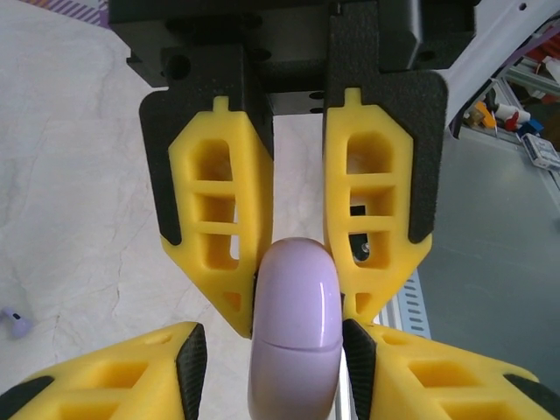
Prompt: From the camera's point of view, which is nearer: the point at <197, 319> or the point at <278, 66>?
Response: The point at <278, 66>

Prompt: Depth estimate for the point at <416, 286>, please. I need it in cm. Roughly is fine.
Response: About 47 centimeters

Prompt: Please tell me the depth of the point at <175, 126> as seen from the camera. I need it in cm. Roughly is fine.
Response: About 8 centimeters

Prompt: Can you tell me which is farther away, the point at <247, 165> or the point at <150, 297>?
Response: The point at <150, 297>

